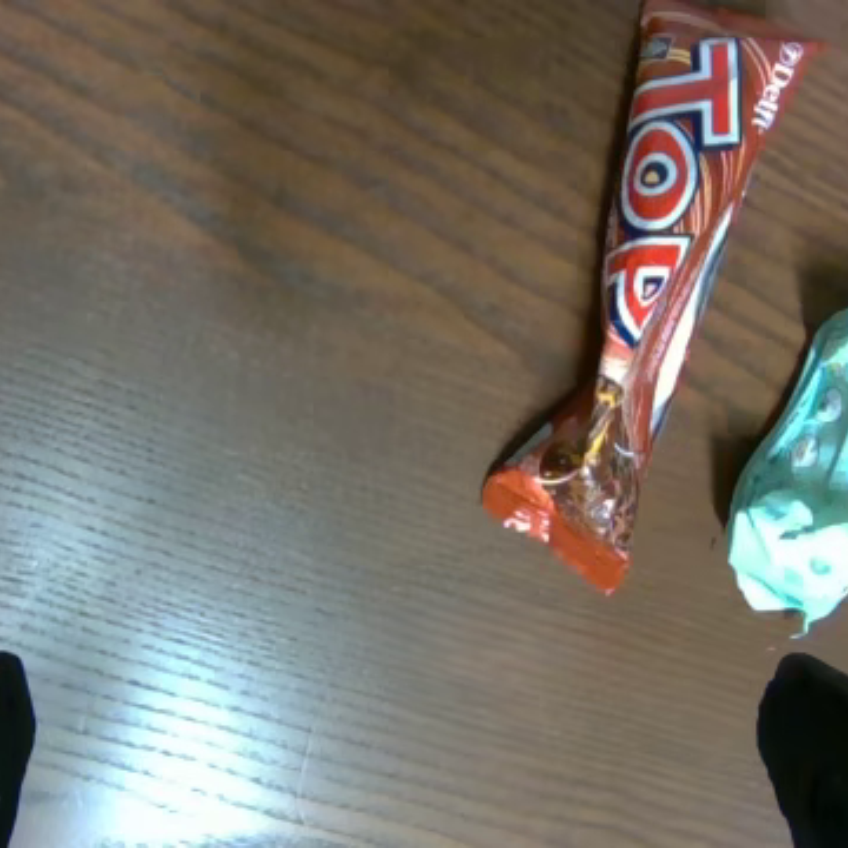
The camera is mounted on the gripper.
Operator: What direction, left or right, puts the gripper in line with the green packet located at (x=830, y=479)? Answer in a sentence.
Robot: To bring the tool in line with the green packet located at (x=830, y=479), nudge it right.
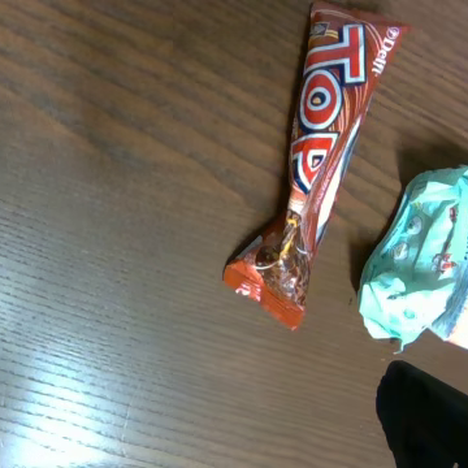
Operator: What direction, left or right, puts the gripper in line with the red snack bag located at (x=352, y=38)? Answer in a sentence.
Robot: To bring the tool in line with the red snack bag located at (x=352, y=38), nudge it right.
